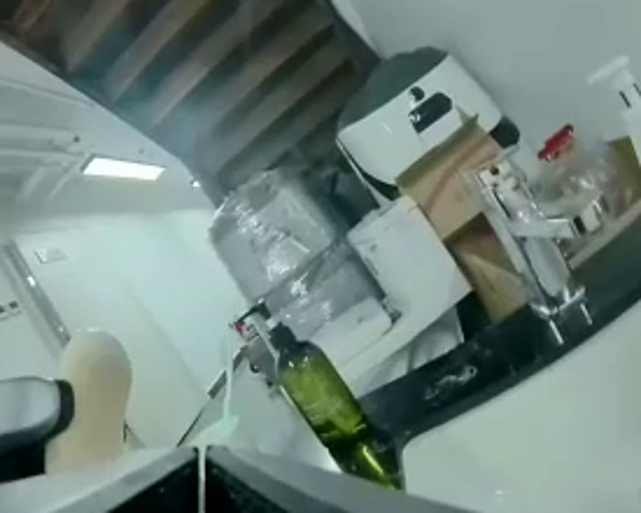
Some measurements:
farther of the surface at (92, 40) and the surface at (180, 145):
the surface at (180, 145)
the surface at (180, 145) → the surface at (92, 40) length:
86 cm
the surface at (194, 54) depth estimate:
168 cm
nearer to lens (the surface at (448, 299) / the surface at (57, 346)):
the surface at (448, 299)
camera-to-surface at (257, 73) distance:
189 cm
